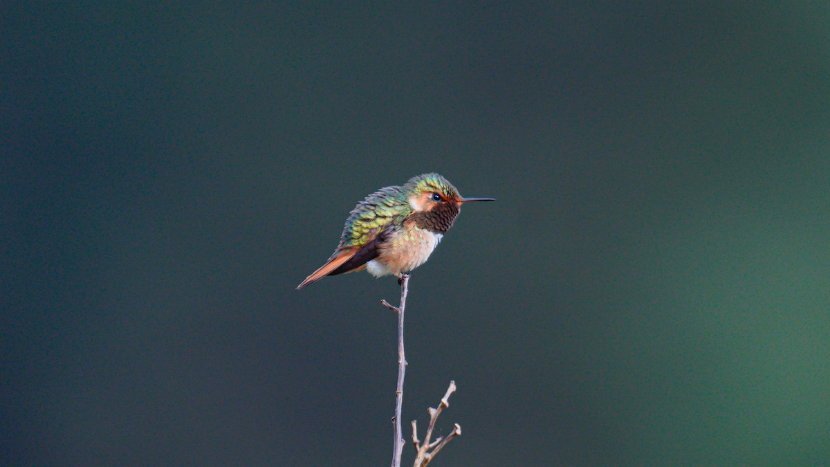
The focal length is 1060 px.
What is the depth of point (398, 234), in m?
0.360
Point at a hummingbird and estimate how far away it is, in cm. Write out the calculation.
Location: (395, 227)
Edge pixels: (297, 289), (491, 198)
Apparent size = sqrt((491 - 297)**2 + (289 - 198)**2) = 214 px
Actual size ~ 7.3 cm
Depth = focal length * actual size / apparent size = 1060 * 7.3 / 214 = 36.2 cm
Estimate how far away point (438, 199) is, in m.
0.360
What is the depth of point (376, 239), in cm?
35.7
